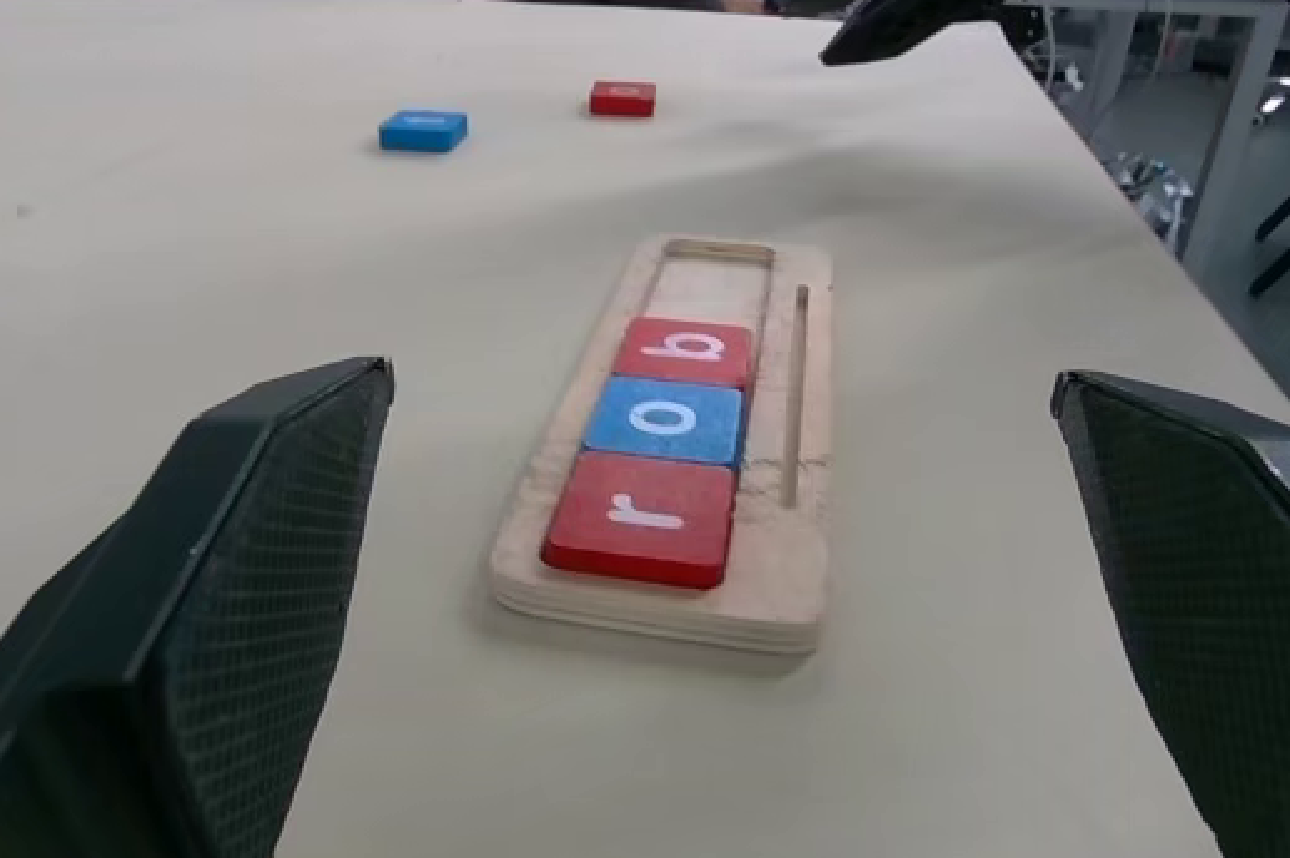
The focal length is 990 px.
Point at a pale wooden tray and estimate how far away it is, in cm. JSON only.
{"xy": [769, 604], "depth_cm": 16.1}
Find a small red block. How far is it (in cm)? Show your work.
Location: (637, 520)
Edges: (559, 507), (729, 532)
Size in pixels = sqrt((729 - 559)^2 + (532 - 507)^2) = 172 px
Real size ≈ 3.0 cm
Distance from the camera = focal length * real size / size in pixels = 990 * 3.0 / 172 = 17.3 cm
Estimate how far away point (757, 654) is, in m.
0.161
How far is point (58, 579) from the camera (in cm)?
6.1
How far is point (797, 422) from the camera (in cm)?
21.0
